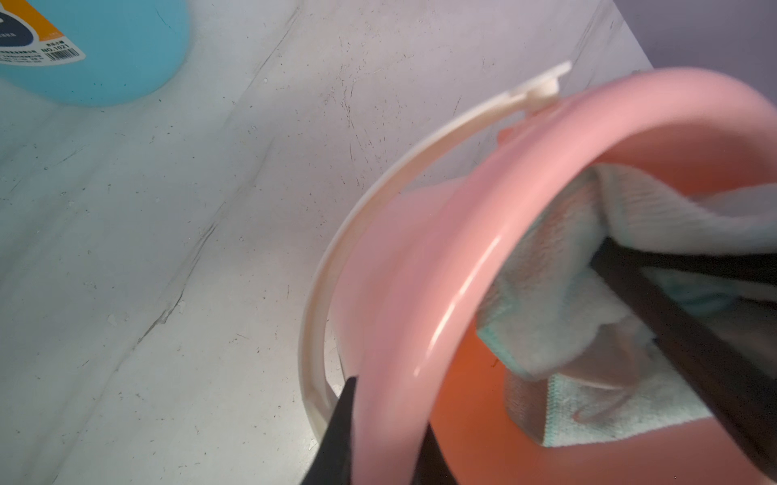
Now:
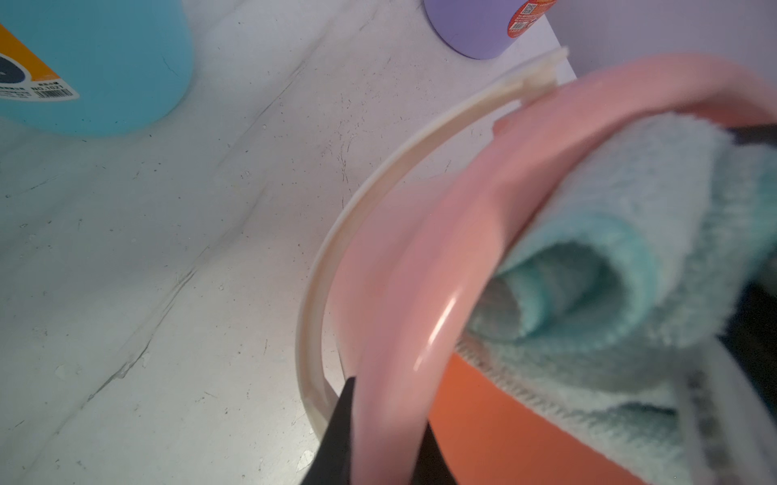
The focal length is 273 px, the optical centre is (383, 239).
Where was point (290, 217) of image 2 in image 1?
[299, 168]
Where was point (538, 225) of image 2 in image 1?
moved
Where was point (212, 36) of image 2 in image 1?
out of view
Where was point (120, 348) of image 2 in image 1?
[158, 297]
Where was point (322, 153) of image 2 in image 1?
[325, 101]
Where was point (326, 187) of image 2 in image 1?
[332, 135]
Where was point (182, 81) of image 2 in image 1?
[181, 39]
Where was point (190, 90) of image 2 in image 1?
[191, 51]
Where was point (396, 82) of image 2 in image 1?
[396, 18]
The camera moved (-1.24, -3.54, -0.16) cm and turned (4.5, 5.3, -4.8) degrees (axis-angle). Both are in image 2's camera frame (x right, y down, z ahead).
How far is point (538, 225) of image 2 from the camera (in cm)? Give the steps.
Match in image 1: it moved, so can't triangulate
Estimated depth ≈ 5.6 cm
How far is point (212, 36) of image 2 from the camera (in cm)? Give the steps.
Match in image 1: out of view, so can't triangulate
Estimated depth ≈ 29.9 cm
